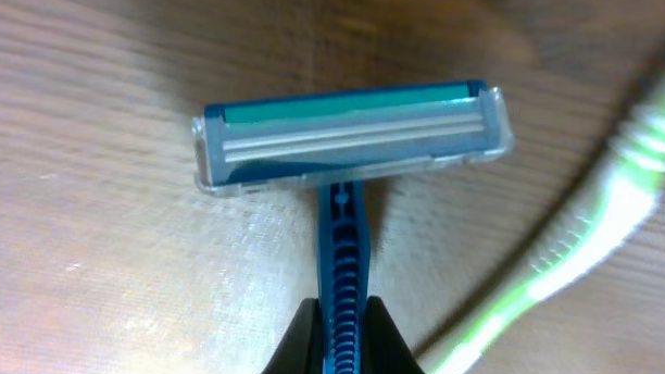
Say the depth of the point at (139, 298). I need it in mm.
~115 millimeters
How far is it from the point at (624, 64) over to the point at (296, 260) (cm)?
~8 centimeters
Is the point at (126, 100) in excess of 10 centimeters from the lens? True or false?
false
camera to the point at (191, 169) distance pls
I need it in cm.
~8 centimeters
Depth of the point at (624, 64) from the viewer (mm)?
~63 millimeters
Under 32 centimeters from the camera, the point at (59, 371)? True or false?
true
